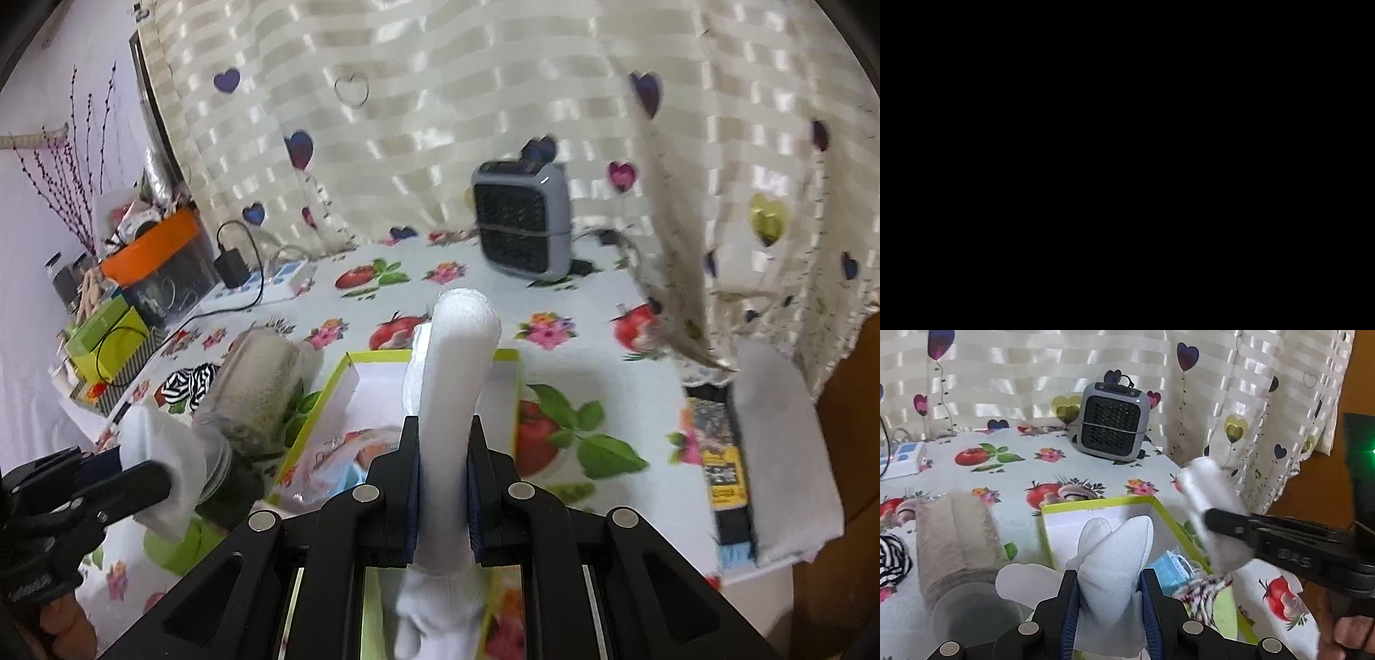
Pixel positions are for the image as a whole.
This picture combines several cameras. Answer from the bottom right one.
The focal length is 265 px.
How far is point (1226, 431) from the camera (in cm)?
61.9
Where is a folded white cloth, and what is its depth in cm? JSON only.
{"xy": [1114, 561], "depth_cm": 10.7}
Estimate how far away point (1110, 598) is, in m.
0.104
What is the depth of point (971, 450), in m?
0.439
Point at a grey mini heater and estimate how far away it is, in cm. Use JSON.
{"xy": [1113, 428], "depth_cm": 43.7}
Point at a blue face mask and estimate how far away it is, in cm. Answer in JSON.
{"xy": [1172, 565], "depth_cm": 20.2}
